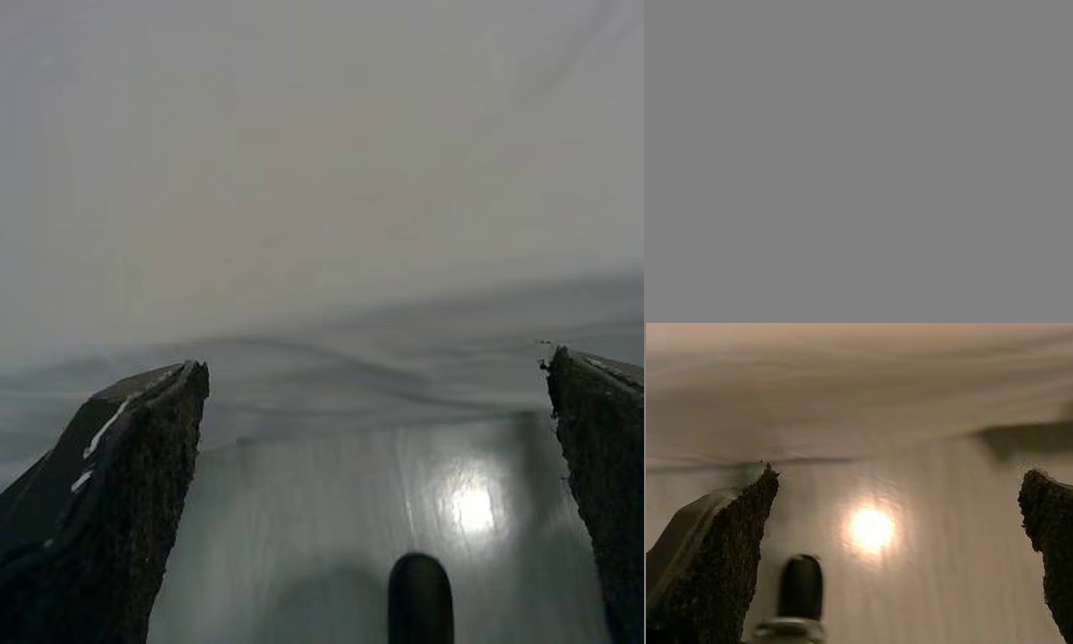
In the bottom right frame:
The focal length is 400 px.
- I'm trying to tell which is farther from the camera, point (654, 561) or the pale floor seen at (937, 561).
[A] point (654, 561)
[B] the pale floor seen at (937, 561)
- [B]
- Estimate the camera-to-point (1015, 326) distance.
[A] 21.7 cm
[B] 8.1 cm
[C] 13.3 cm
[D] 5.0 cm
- [A]
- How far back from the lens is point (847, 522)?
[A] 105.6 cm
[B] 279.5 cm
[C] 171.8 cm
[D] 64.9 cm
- [D]
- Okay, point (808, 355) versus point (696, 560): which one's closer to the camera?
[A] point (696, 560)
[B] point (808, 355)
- [A]
